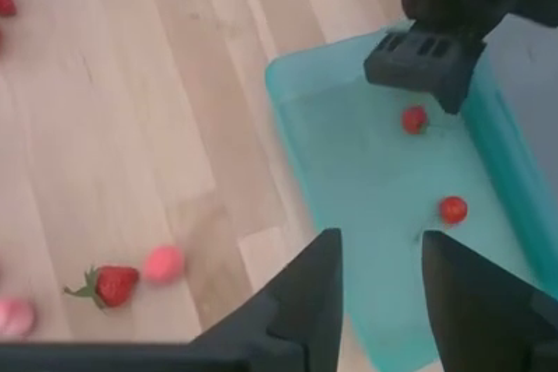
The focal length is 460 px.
Along the direction of approach, how far does the small round red fruit at (x=452, y=206) lie ahead of the tips (cm)? No need to be exact. Tell me briefly.
27 cm forward.

How far away along the pointing direction is the strawberry at (x=111, y=280) from the gripper fingertips (cm)? No need to be exact. Tell me briefly.
19 cm more.

am i left of the small round red fruit at (x=452, y=206)
yes

The strawberry at (x=111, y=280): lateral and vertical shift needed to align the TCP (cm)? No need to be exact. Reply in plain English.
Needs 18 cm to the left and 13 cm down to point at the strawberry at (x=111, y=280).

